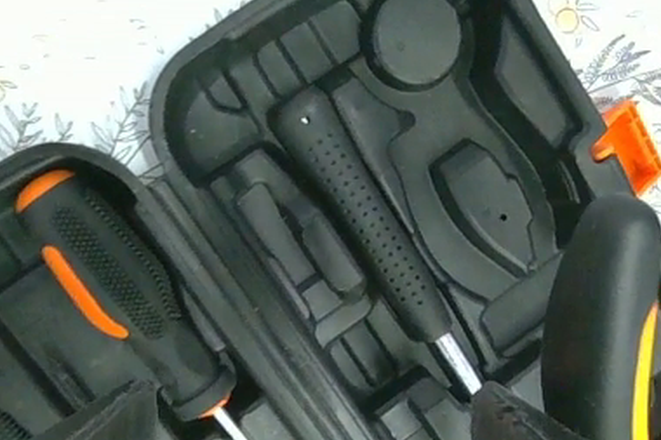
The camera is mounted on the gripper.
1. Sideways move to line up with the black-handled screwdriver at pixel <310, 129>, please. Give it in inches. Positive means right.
-0.1
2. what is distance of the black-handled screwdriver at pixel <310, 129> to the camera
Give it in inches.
9.4
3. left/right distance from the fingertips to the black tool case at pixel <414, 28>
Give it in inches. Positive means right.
1.4
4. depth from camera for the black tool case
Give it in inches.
9.7
